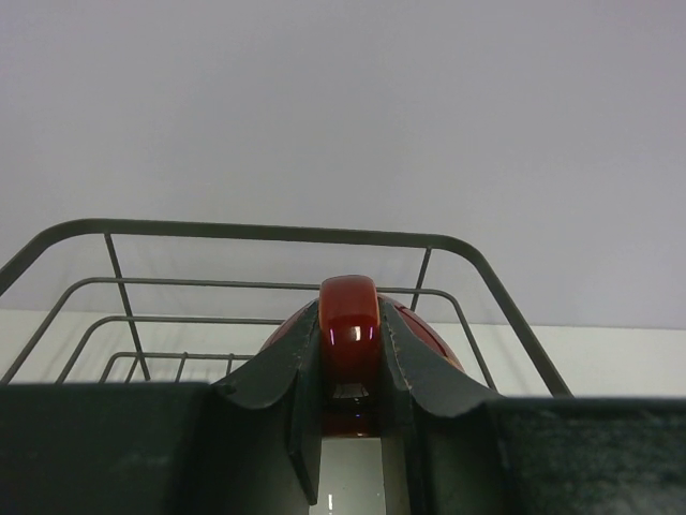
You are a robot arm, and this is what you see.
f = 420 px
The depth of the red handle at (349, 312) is 11.4 cm.
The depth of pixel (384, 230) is 30.7 cm.
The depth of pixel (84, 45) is 22.6 cm.
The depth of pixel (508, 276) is 33.9 cm.
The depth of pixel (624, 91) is 25.8 cm.
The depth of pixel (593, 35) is 23.8 cm.
